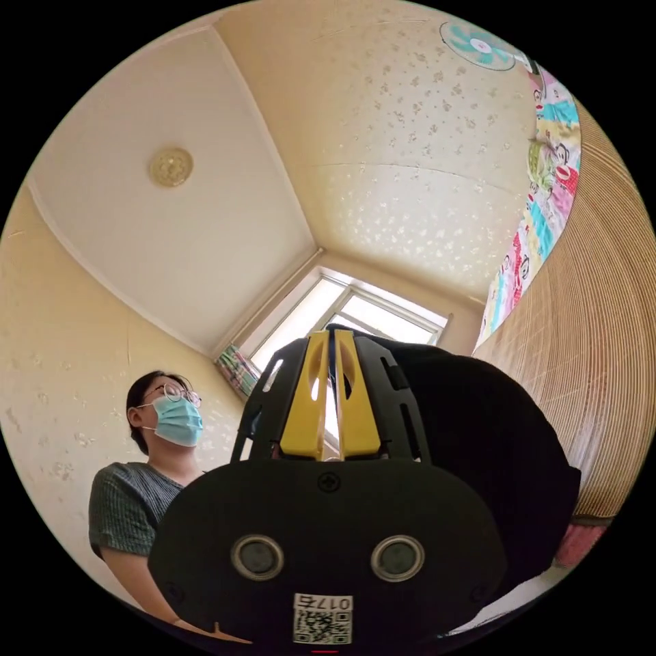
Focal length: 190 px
### In this picture, how far from the camera is pixel 163,302?
5.6 feet.

### In this picture, how far from the camera is pixel 267,208?
6.7 feet.

### In this picture, how far from the camera is pixel 317,249?
9.7 feet.

### In this picture, how far from the camera is pixel 227,374?
7.6 feet.

### In this picture, how far from the camera is pixel 370,284?
7.9 feet.

### In this picture, how far from the camera is pixel 266,269?
8.5 feet.

### How far does the camera sit from pixel 285,207?
7.2 feet.

